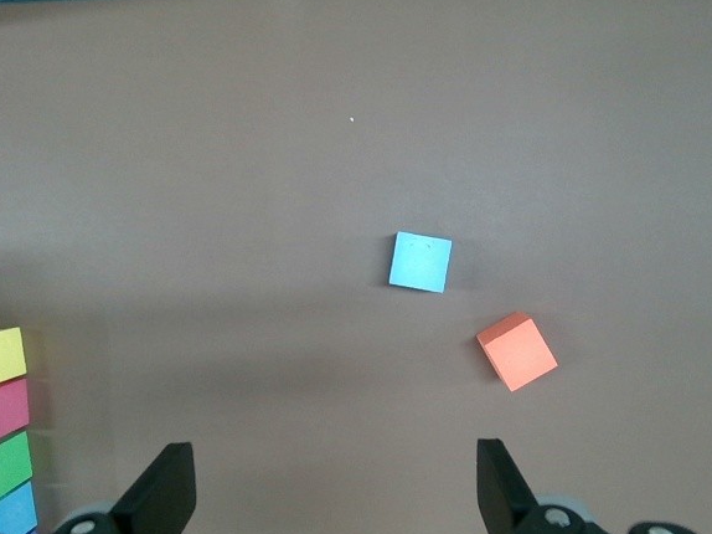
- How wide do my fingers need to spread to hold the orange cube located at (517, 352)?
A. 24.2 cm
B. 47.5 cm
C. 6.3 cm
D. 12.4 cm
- C
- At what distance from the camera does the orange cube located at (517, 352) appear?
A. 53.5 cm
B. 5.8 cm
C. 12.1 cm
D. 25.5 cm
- A
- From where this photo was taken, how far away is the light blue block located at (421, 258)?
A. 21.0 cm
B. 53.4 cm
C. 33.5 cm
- B
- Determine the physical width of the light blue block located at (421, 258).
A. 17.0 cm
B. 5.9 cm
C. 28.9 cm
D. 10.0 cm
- B
